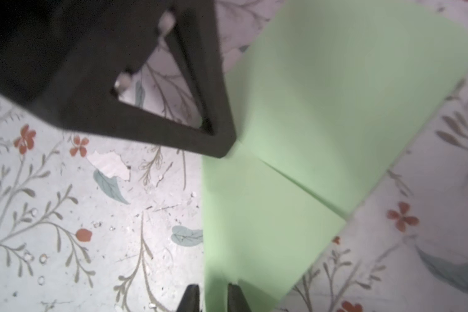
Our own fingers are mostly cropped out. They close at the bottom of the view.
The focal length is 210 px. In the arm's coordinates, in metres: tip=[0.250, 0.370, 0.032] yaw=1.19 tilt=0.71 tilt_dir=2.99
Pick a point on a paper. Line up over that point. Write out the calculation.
Paper: pixel (347, 72)
Where the gripper would land: (216, 289)
Error right in the picture ≈ 0.074 m
Error up in the picture ≈ 0.105 m
Picture right, in the arm's axes = (cos(yaw), sin(yaw)) = (cos(1.19), sin(1.19)) = (0.372, 0.928)
Picture up, in the arm's axes = (-sin(yaw), cos(yaw)) = (-0.928, 0.372)
Move = error right × picture right + error up × picture up = 0.074 × (0.372, 0.928) + 0.105 × (-0.928, 0.372) = (-0.070, 0.108) m
New position = tip + move = (0.250, 0.370) + (-0.070, 0.108) = (0.180, 0.478) m
Length of the move = √((-0.070)² + 0.108²) = 0.129 m
Lined up already (within 0.02 m)? 0.129 ≥ 0.02, so no
